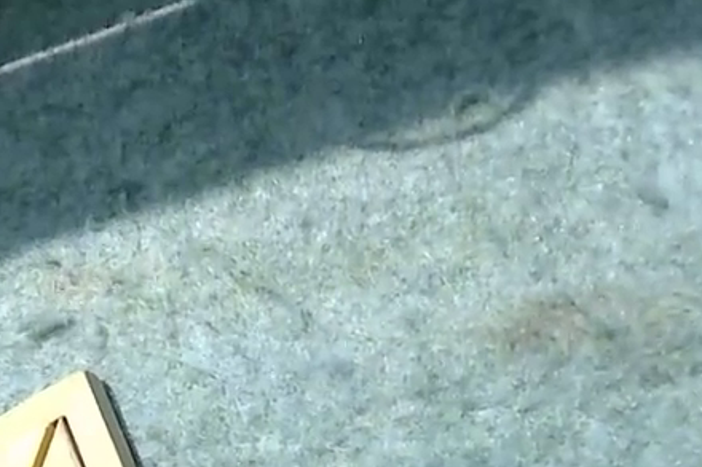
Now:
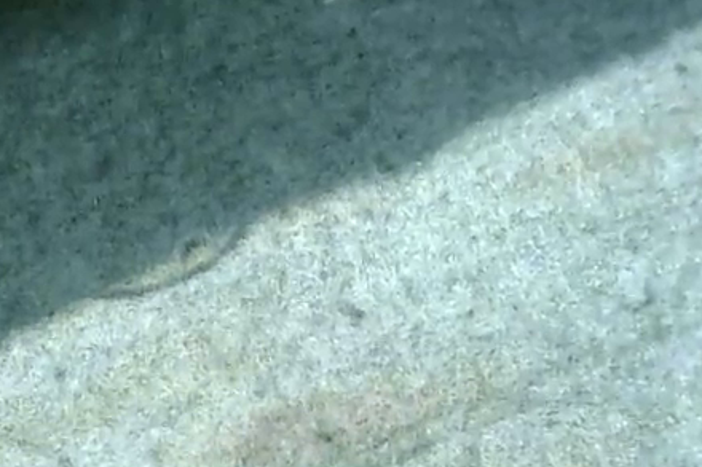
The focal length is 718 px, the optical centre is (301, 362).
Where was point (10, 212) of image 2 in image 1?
[261, 42]
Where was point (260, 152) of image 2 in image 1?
[561, 5]
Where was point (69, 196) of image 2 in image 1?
[329, 31]
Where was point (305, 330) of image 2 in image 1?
[596, 214]
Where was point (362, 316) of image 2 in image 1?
[667, 207]
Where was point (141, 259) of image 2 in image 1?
[408, 110]
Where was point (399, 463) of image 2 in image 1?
[692, 375]
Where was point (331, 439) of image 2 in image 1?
[614, 337]
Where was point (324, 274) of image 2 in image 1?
[625, 154]
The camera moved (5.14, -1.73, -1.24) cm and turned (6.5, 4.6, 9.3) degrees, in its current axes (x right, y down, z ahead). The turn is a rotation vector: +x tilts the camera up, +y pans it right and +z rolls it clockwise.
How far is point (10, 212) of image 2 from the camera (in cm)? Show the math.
Match in image 1: (261, 42)
Lens distortion: small
Corrected for the turn = (261, 42) rotated by (-6.5, -4.6, -9.3) degrees = (163, 147)
Disparity in x = 163 - 10 = 153 px
Pixels from centre = 163 - 301 = -138 px
Depth = (focal length * move right - pixels from centre * move ahead) / disparity = (718 * 5.14 - (-138) * (-1.24)) / 153 = (3690.52 - 171.12) / 153 = 3519.4 / 153 = 23.0 cm
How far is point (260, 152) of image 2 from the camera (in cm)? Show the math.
Match in image 1: (561, 5)
Lens distortion: small
Corrected for the turn = (561, 5) rotated by (-6.5, -4.6, -9.3) degrees = (437, 78)
Disparity in x = 437 - 260 = 177 px
Pixels from centre = 437 - 301 = 136 px
Depth = (focal length * move right - pixels from centre * move ahead) / disparity = (718 * 5.14 - 136 * (-1.24)) / 177 = (3690.52 - (-168.64)) / 177 = 3859.16 / 177 = 21.8 cm
